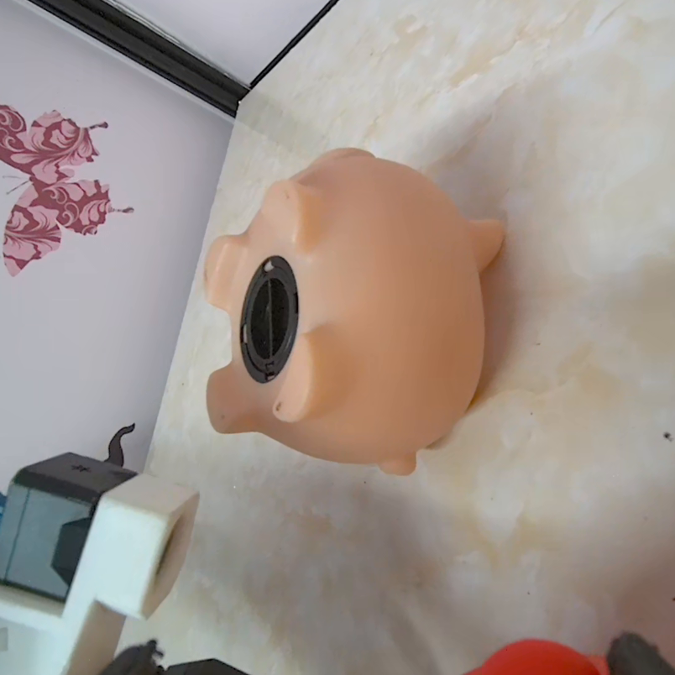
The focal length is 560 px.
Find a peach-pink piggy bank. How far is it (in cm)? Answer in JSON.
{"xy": [342, 286], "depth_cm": 18.6}
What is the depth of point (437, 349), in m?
0.200
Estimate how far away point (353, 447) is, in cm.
20.7
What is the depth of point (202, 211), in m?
0.706
